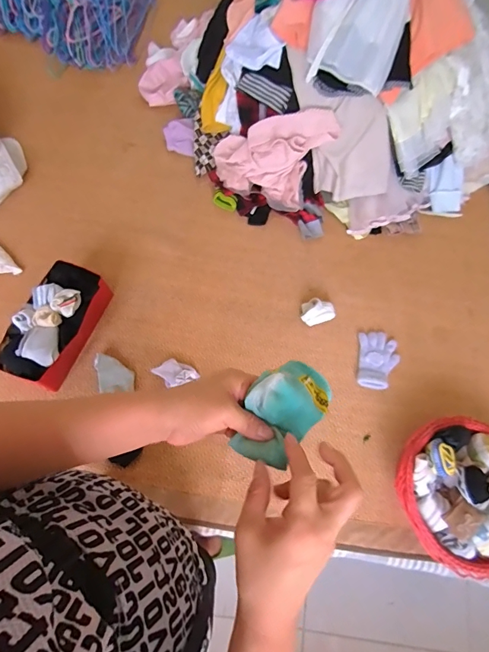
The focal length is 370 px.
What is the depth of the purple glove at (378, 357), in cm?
90.8
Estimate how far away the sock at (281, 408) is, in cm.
37.3
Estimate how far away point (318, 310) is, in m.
0.918
